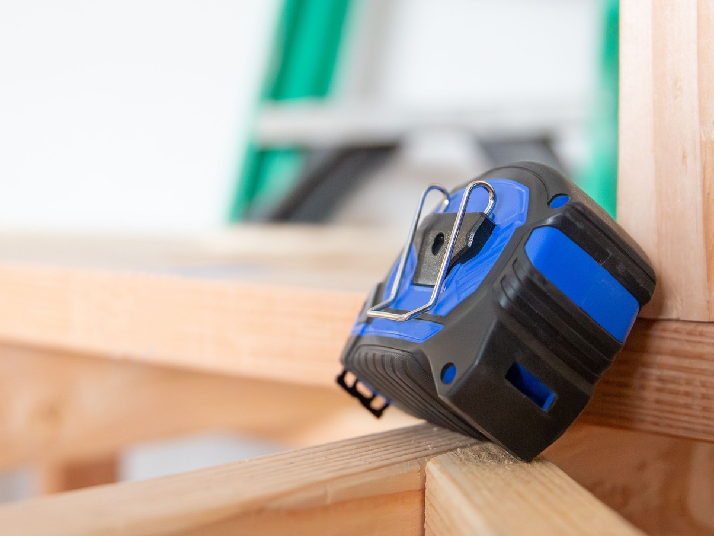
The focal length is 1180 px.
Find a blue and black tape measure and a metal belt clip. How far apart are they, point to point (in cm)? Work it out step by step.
Blue and black tape measure: at (499, 310), depth ≈ 29.4 cm
Metal belt clip: at (447, 254), depth ≈ 30.9 cm
Offset across the image ≈ 1.8 cm
Depth offset = 30.9 - 29.4 = 1.5 cm
Distance = √(offset across the image² + depth offset²) = √(1.8² + 1.5²) = 2.3 cm
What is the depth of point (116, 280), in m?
0.42
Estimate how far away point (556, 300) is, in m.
0.30
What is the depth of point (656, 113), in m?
0.33
